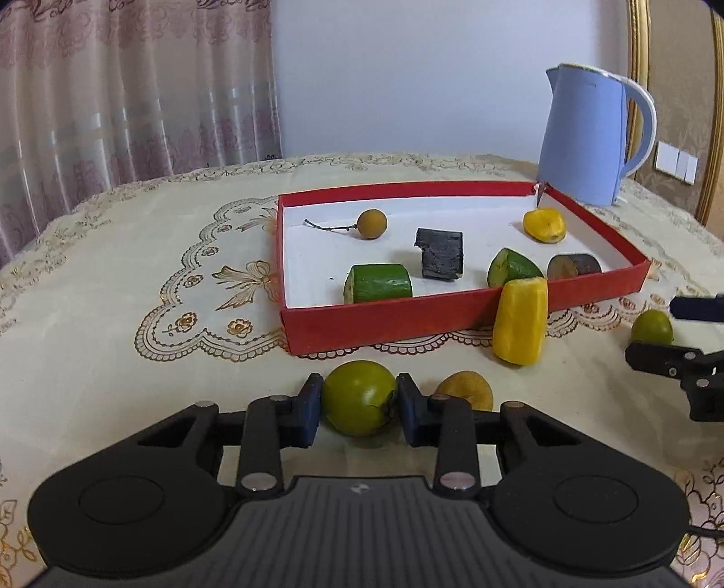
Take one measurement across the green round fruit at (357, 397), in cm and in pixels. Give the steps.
Actual span ≈ 3.3 cm
Edges: (349, 436), (365, 360)
Span in pixels = √((365 - 349)² + (436 - 360)²) = 78 px
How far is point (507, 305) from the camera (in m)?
0.177
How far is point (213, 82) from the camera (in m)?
0.894
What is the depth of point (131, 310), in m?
0.226
